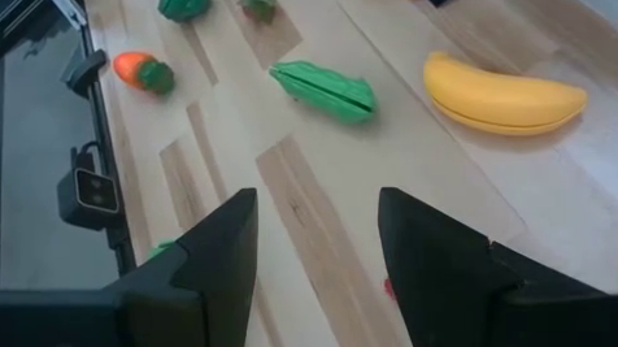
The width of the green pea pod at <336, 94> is 31 mm.
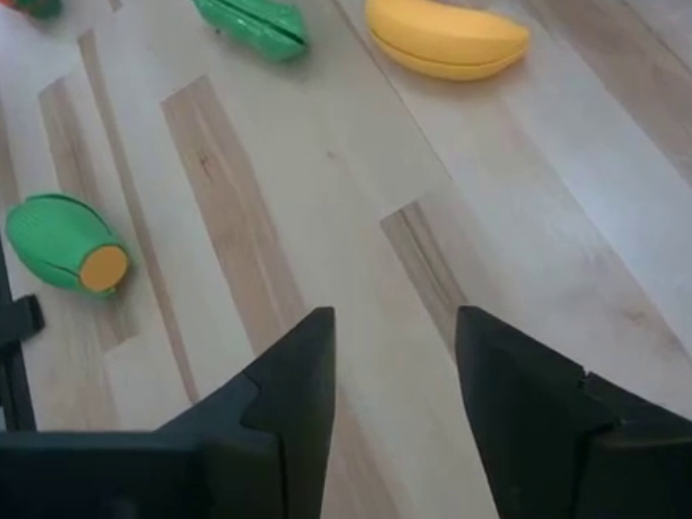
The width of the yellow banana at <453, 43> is 35 mm.
